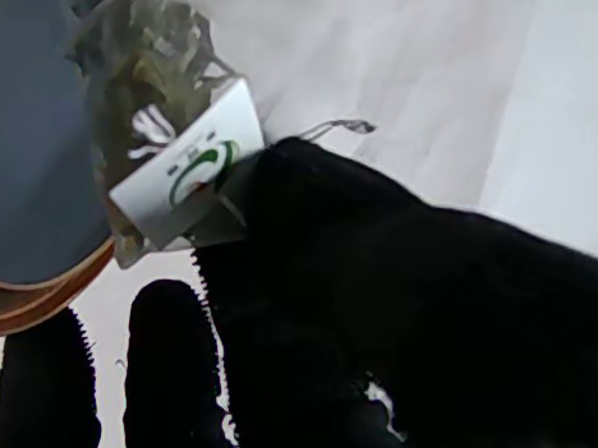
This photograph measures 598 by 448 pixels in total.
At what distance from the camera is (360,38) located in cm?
43.8

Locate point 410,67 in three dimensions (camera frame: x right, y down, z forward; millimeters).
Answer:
(61, -90, 418)

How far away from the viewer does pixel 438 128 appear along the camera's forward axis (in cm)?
39.0

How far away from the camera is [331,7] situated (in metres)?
0.459

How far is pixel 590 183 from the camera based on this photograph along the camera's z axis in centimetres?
35.6

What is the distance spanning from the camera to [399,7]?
0.447 metres

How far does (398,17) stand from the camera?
0.443m

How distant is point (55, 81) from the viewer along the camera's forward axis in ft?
0.355

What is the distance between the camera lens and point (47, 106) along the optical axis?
107 millimetres

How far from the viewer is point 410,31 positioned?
1.424 feet
